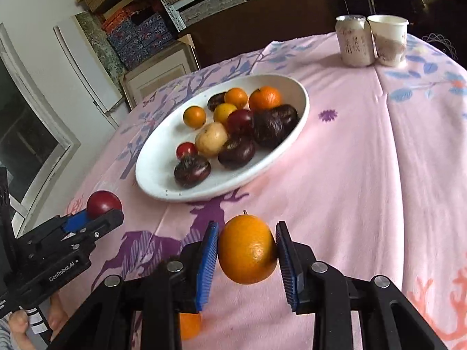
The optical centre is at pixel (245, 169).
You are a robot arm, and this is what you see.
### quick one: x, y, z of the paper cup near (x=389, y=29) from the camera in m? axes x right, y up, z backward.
[0.220, 0.224, -0.217]

